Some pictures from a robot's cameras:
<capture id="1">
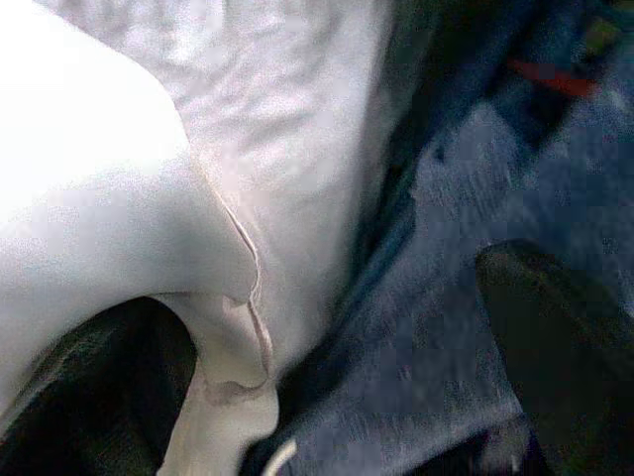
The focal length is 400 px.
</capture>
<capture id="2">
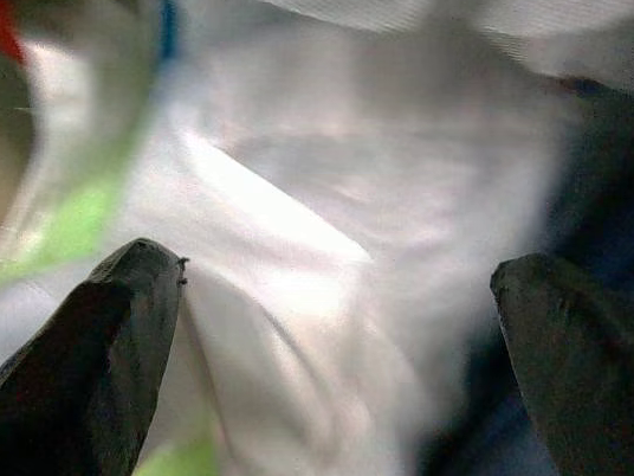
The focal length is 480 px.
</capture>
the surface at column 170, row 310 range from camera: 97 mm
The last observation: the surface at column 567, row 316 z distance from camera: 76 mm
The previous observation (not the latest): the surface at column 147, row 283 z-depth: 72 mm
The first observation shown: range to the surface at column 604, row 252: 84 mm
